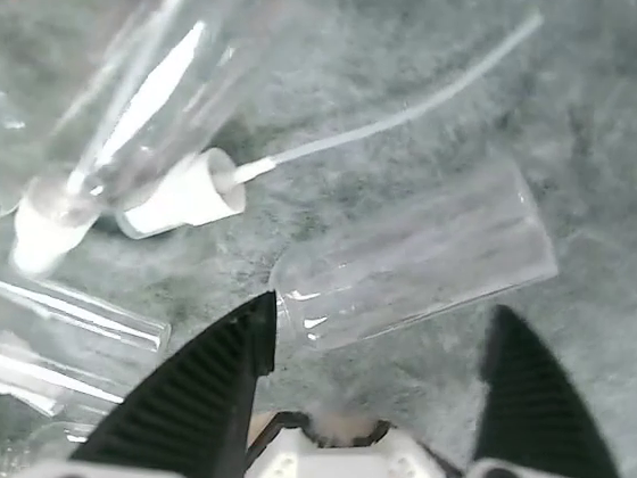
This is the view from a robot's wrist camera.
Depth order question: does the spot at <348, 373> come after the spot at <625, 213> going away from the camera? yes
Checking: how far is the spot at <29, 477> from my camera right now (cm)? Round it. Looks like 7 cm.
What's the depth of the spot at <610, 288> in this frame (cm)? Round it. I'd say 21 cm.
